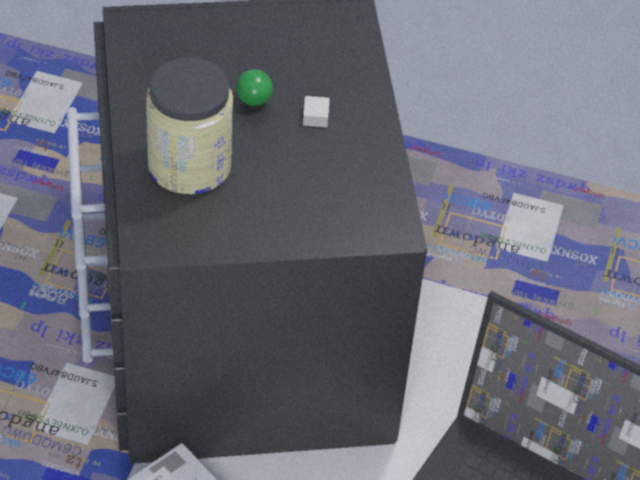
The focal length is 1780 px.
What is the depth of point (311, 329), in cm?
192.6
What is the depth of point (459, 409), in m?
2.126
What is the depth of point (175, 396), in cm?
198.9
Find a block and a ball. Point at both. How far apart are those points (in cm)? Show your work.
Block: at (316, 111), depth ≈ 195.2 cm
Ball: at (254, 87), depth ≈ 194.5 cm
Gap in the image plane ≈ 7.2 cm
Depth gap = 195.2 − 194.5 = 0.7 cm
Distance = √(gap in the image plane² + depth gap²) = √(7.2² + 0.7²) = 7.2 cm
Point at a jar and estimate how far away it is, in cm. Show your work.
Pixel: (189, 125)
Opposite edges: (189, 58), (189, 193)
Size in pixels = 193 − 58 = 135 px
Real size ≈ 14.3 cm
Distance = focal length × real size ÷ size in pixels = 1780 × 14.3 ÷ 135 = 188.5 cm
